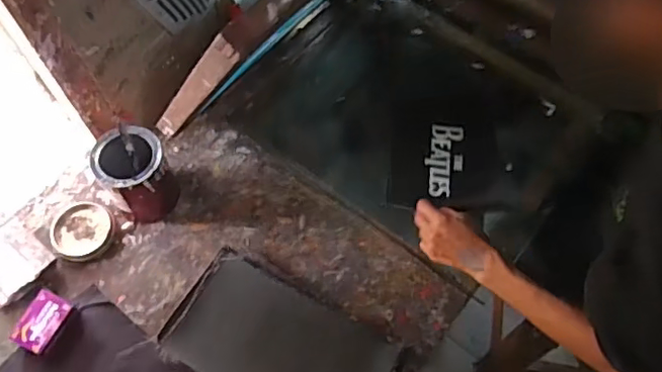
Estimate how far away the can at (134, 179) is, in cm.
96.4
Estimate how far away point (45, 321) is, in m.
0.884
